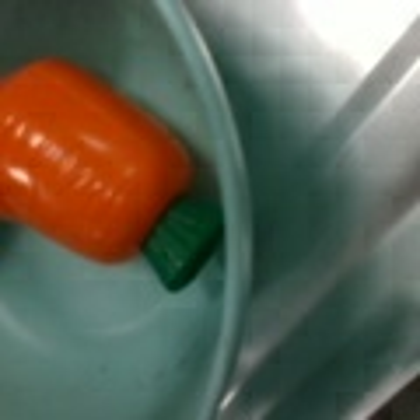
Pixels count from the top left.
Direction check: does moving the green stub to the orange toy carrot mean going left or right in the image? Left.
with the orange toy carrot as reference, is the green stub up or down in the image Down.
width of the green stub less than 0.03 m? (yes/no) Yes.
